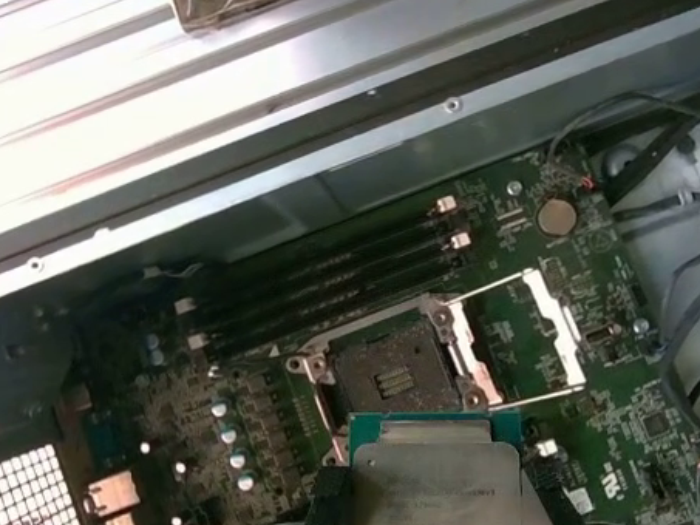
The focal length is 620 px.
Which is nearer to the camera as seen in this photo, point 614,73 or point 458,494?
point 458,494

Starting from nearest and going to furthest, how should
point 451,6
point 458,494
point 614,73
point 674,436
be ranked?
1. point 458,494
2. point 614,73
3. point 674,436
4. point 451,6

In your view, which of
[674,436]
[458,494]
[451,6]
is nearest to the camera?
[458,494]

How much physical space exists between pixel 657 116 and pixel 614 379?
0.151 m

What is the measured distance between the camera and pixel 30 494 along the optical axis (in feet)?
0.924

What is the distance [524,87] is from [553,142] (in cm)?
13.0

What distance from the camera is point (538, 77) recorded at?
0.185m

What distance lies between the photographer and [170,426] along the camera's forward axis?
1.116 ft

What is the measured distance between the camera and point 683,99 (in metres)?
0.320

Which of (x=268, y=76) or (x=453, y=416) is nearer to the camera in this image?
(x=453, y=416)

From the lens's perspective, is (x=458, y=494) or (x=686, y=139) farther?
(x=686, y=139)

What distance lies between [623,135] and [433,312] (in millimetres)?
151

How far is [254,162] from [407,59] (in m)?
0.202

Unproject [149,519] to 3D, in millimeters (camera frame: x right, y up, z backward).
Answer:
(-103, -132, -323)

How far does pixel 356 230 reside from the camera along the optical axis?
13.22 inches

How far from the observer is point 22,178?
382 mm

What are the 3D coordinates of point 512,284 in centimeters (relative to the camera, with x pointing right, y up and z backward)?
(8.8, -1.2, -32.6)

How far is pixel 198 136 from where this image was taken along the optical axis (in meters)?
0.374

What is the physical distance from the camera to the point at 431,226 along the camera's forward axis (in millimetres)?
328

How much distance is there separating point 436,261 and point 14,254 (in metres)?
0.200

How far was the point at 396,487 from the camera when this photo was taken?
156 mm

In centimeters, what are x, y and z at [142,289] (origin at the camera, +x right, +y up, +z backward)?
(-10.7, -1.4, -32.9)

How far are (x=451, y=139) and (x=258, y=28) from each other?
0.178 meters
